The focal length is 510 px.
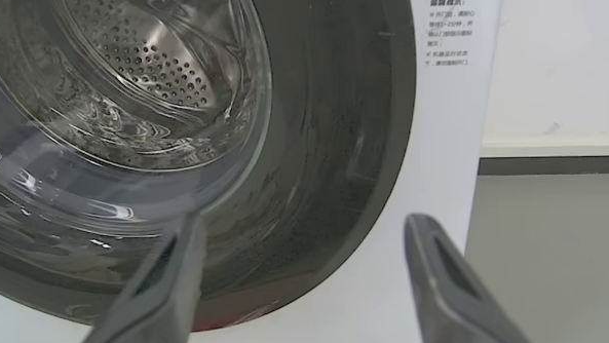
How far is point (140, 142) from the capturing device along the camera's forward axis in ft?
1.544

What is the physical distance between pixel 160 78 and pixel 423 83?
222 millimetres

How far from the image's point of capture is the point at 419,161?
0.405 metres

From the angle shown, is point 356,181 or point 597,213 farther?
point 597,213

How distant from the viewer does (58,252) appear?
468 millimetres

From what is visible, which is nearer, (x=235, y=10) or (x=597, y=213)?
(x=235, y=10)

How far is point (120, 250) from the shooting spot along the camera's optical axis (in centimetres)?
46.0

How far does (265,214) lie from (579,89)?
31.82 inches

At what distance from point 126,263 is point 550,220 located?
80.4cm

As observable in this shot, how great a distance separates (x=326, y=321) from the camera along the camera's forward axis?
1.723 ft

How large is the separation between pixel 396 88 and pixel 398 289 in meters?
0.238

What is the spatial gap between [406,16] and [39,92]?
33.4 cm

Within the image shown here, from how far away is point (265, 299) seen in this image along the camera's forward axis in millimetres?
444

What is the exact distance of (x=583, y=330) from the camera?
0.739 m

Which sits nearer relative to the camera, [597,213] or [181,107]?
[181,107]

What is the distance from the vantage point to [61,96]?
0.454 metres

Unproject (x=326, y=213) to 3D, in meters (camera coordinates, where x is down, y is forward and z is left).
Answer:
(0.032, 0.392, -0.015)

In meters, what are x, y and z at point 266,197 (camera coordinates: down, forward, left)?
(0.021, 0.415, 0.033)

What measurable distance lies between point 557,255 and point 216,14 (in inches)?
29.58

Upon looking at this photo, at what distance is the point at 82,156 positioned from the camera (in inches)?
18.76

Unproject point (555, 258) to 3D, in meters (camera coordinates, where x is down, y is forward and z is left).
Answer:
(0.149, 0.871, -0.430)
